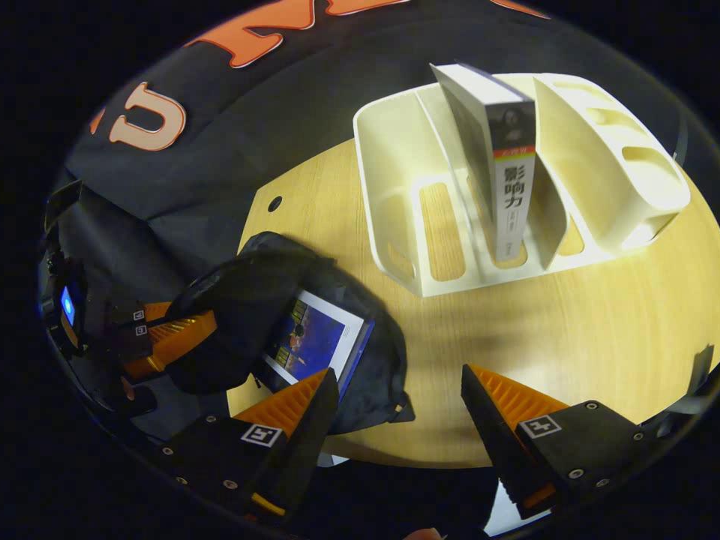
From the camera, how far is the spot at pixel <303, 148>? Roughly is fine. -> 56 centimetres.
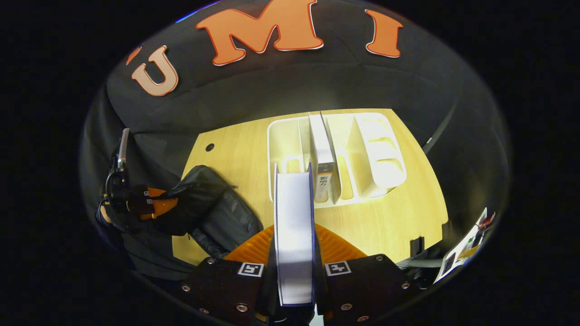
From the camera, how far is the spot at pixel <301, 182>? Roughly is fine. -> 13 centimetres.
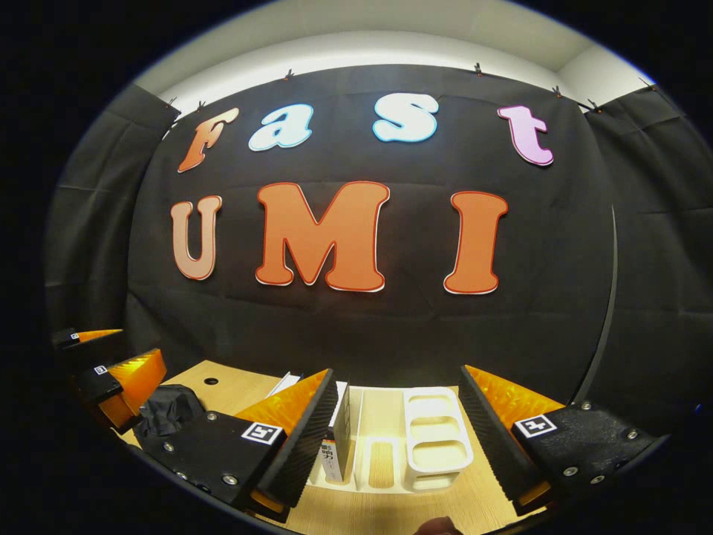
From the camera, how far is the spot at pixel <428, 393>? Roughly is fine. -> 41 centimetres.
